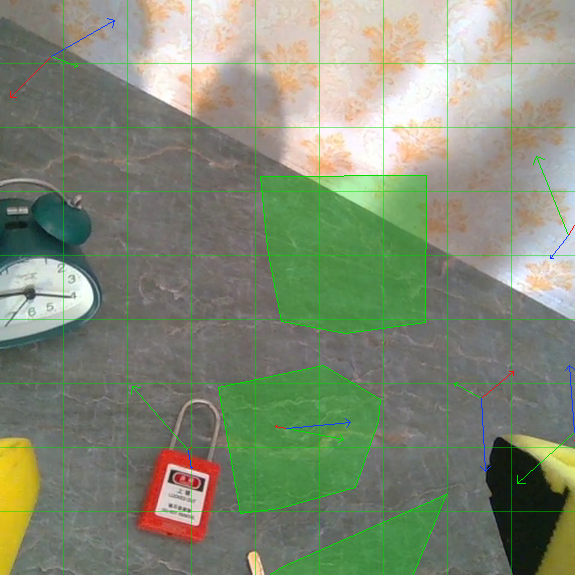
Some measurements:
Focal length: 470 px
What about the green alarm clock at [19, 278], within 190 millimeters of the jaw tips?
no
